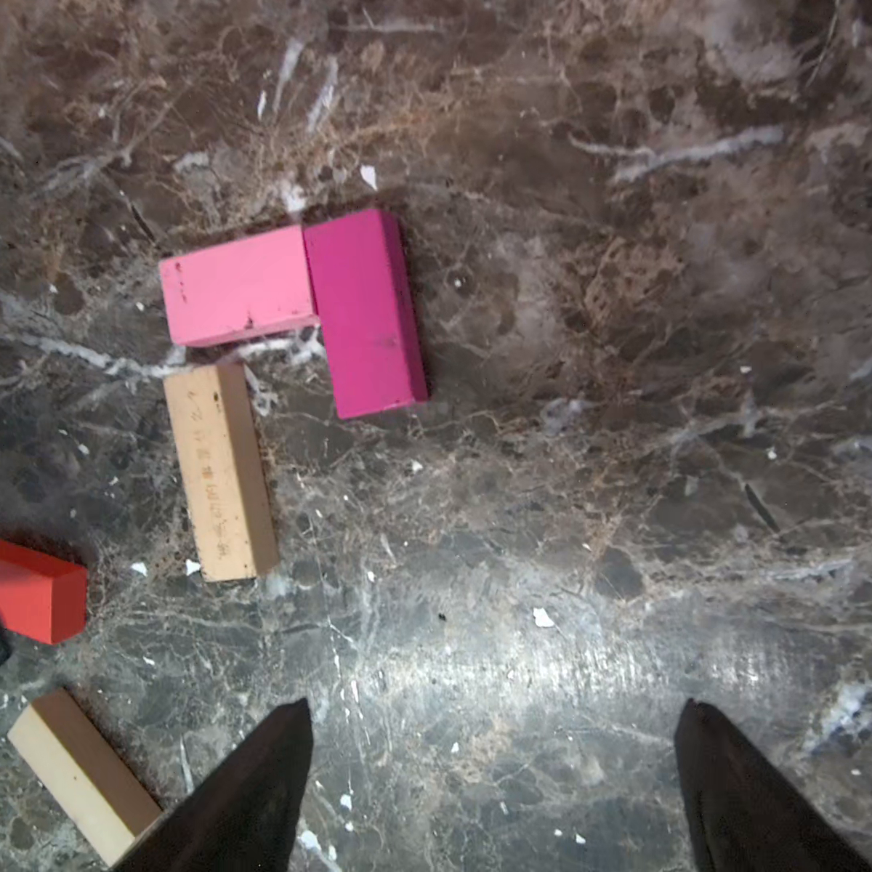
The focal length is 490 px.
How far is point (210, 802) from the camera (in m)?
0.068
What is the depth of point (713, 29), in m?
0.142
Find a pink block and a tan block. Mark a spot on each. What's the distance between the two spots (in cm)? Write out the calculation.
Pink block: at (236, 288), depth ~ 17.2 cm
Tan block: at (207, 394), depth ~ 18.0 cm
Offset in the image plane ~ 3.7 cm
Depth offset = 18.0 - 17.2 = 0.8 cm
Distance = sqrt(offset in the image plane**2 + depth offset**2) = sqrt(3.7**2 + 0.8**2) = 3.8 cm
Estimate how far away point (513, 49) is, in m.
0.156
